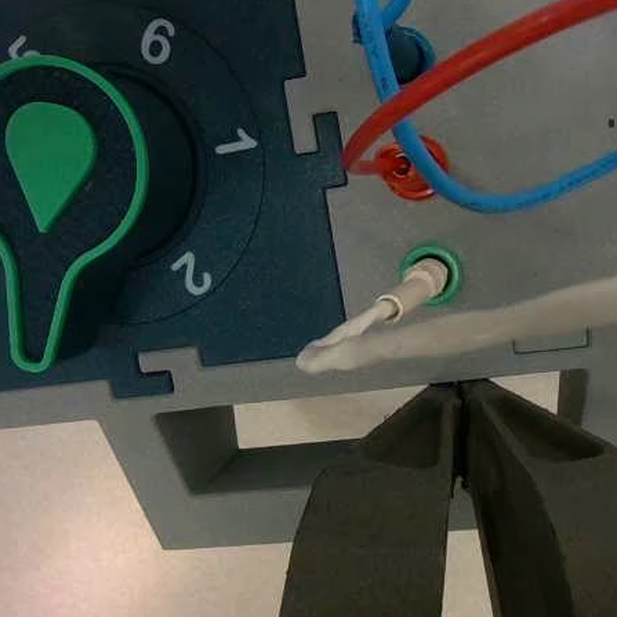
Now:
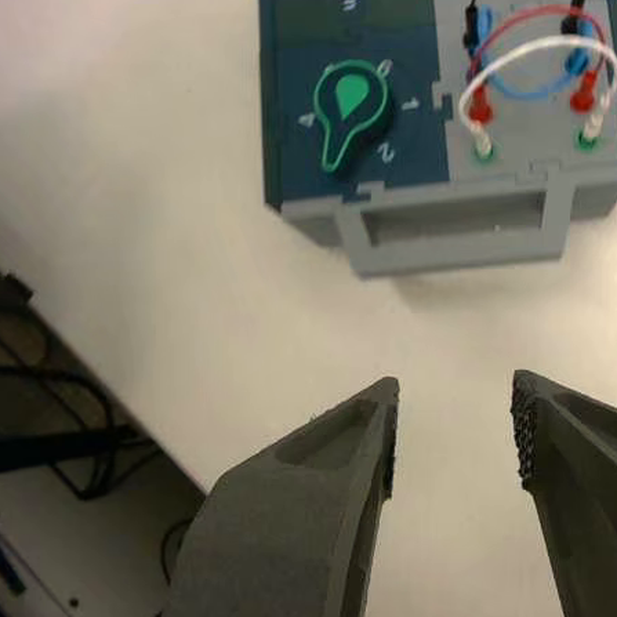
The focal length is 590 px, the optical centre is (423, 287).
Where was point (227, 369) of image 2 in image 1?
[41, 537]
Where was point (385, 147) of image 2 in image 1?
[188, 261]
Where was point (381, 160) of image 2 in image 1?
[185, 292]
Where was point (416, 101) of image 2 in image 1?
[249, 136]
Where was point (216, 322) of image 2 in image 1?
[6, 465]
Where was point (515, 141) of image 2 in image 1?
[507, 244]
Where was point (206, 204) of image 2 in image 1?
out of view
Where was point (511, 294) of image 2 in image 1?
hidden
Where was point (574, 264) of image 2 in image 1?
hidden
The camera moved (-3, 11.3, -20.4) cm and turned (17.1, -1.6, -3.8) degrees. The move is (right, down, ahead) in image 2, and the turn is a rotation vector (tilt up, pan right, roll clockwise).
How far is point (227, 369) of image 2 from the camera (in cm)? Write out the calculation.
In image 1: (41, 537)
Lens distortion: small
With the camera's turn undone = (41, 537) rotated by (-17.1, 1.6, 3.8) degrees = (-30, 742)
Parallax in y = 742 - 369 = 373 px
Pixels from centre = 742 - 287 = 455 px
Depth = (focal length × move down - pixels from centre × move ahead) / parallax = (590 × 11.3 - 455 × (-20.4)) / 373 = (6667 - (-9282)) / 373 = 15949 / 373 = 42.8 cm
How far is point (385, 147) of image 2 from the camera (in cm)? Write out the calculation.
In image 1: (188, 261)
Lens distortion: small
With the camera's turn undone = (188, 261) rotated by (-17.1, 1.6, 3.8) degrees = (197, 424)
Parallax in y = 424 - 147 = 277 px
Pixels from centre = 424 - 287 = 137 px
Depth = (focal length × move down - pixels from centre × move ahead) / parallax = (590 × 11.3 - 137 × (-20.4)) / 277 = (6667 - (-2794.8)) / 277 = 9461.8 / 277 = 34.2 cm
